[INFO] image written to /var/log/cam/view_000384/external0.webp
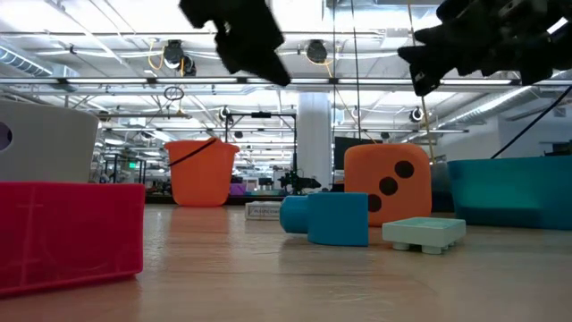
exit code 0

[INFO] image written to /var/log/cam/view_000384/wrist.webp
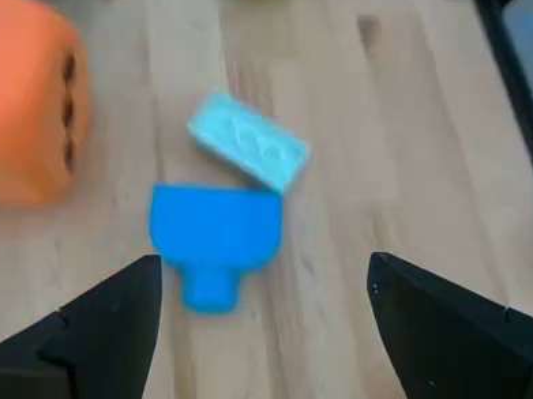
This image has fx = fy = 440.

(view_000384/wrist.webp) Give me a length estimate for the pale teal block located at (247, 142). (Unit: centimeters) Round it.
7 centimetres.
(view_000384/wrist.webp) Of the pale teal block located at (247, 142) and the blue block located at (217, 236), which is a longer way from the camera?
The pale teal block.
